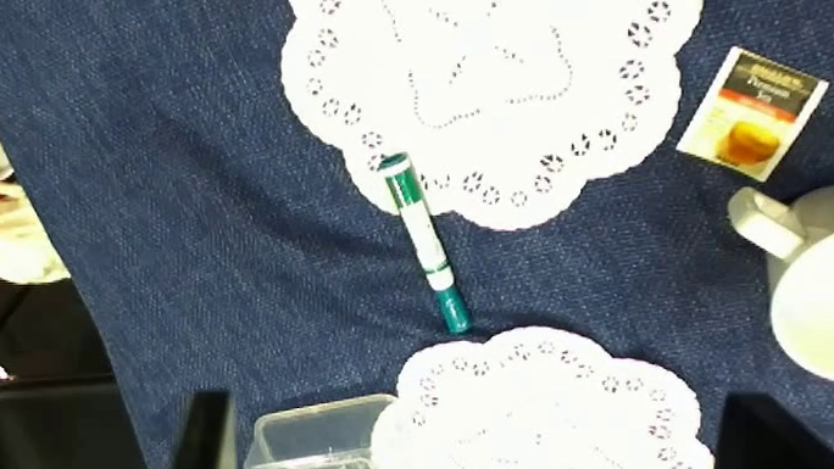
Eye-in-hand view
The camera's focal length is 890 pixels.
Width across the tea packet, please.
roughly 58mm
